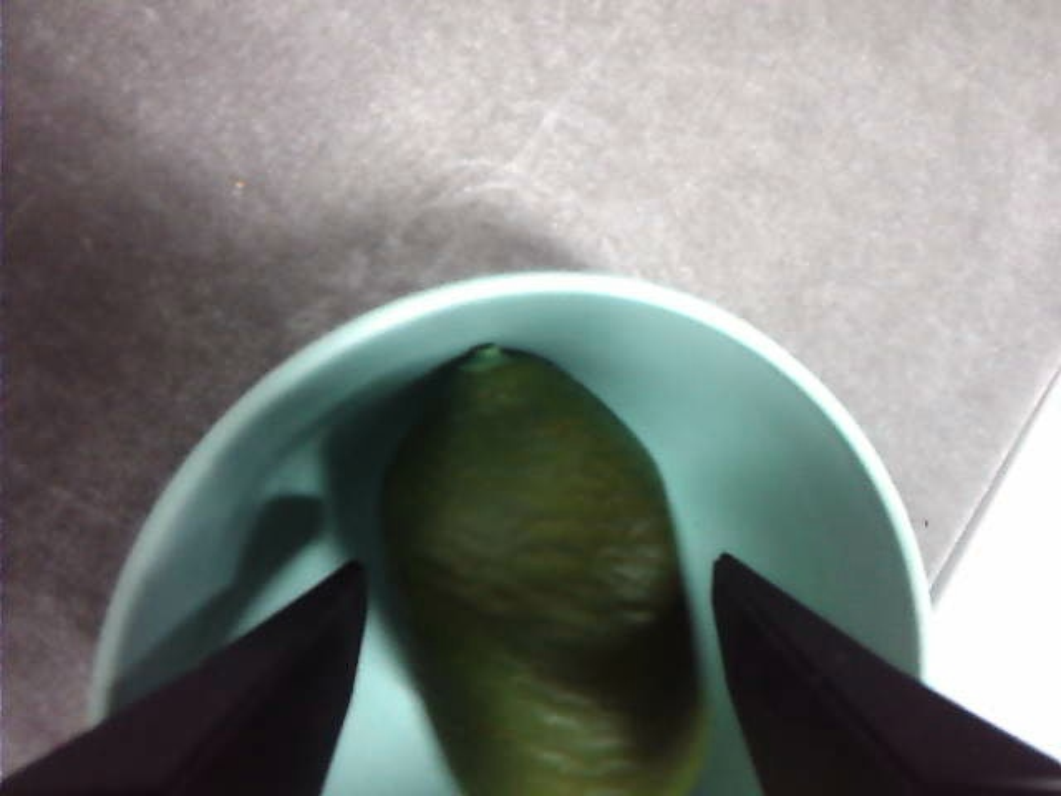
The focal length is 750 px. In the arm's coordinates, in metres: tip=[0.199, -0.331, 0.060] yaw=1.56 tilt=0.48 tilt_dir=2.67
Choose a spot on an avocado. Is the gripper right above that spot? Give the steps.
Avocado: at (536, 576)
Spot straight below the gripper: (548, 580)
Gap right in the image ~ -0.005 m
Gap up in the image ~ 0.002 m
Image right, in the arm's axes = (cos(yaw), sin(yaw)) = (cos(1.56), sin(1.56)) = (0.011, 1.000)
Image up, in the arm's axes = (-sin(yaw), cos(yaw)) = (-1.000, 0.011)
Move = gap right * image right + gap up * image up = -0.005 * (0.011, 1.000) + 0.002 * (-1.000, 0.011) = (-0.002, -0.005) m
Target = tip + move = (0.199, -0.331) + (-0.002, -0.005) = (0.197, -0.336) m
Distance to move = sqrt((-0.002)**2 + (-0.005)**2) = 0.005 m
Lined up (within 0.02 m)? 0.005 < 0.02, so yes
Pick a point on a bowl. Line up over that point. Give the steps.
Bowl: at (775, 480)
Spot straight below the gripper: (548, 580)
Gap right in the image ~ 0.043 m
Gap up in the image ~ 0.015 m
Image right, in the arm's axes = (cos(yaw), sin(yaw)) = (cos(1.56), sin(1.56)) = (0.011, 1.000)
Image up, in the arm's axes = (-sin(yaw), cos(yaw)) = (-1.000, 0.011)
Move = gap right * image right + gap up * image up = 0.043 * (0.011, 1.000) + 0.015 * (-1.000, 0.011) = (-0.015, 0.043) m
Target = tip + move = (0.199, -0.331) + (-0.015, 0.043) = (0.184, -0.288) m
Distance to move = sqrt((-0.015)**2 + 0.043**2) = 0.046 m
Lined up to begin with (within 0.02 m)? 0.046 >= 0.02, so no
